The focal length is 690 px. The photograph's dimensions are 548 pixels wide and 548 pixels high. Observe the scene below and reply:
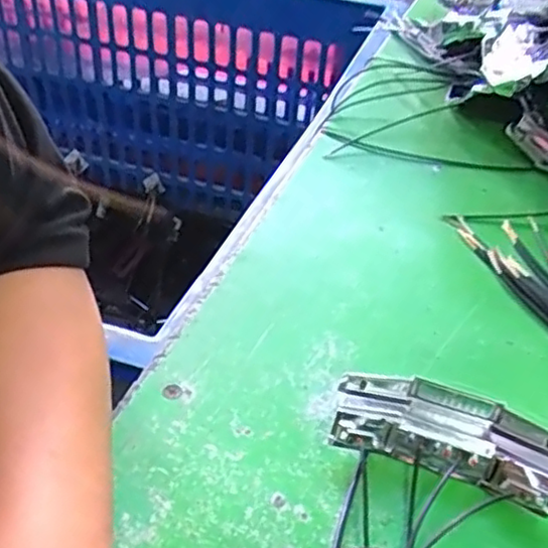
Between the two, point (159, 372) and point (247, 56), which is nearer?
point (159, 372)

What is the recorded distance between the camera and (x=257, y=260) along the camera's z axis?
1.384 feet

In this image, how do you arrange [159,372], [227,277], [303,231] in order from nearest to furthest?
[159,372] < [227,277] < [303,231]

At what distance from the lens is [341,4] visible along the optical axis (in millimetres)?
869

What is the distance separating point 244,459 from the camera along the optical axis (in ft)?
1.00

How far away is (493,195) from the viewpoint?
18.99 inches

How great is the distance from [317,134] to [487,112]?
13.2cm

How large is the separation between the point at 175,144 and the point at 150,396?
0.81m

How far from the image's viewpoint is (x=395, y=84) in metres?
0.58

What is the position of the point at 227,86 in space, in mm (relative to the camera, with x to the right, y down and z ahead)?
(-69, -265, 1018)

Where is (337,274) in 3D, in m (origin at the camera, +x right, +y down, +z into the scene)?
(0.038, 0.001, 0.419)

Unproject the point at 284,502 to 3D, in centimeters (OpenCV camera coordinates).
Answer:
(0.5, 9.8, 28.9)

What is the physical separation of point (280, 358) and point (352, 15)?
60.3 cm

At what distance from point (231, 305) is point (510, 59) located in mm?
269

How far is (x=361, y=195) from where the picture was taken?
48.2 cm

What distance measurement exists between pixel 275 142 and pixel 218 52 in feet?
0.48

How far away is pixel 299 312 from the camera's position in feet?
1.28

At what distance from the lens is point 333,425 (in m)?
0.31

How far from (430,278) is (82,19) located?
795mm

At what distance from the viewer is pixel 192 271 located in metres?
1.09

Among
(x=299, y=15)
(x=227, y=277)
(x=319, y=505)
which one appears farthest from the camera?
(x=299, y=15)

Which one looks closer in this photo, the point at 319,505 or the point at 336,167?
the point at 319,505

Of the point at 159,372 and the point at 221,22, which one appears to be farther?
the point at 221,22
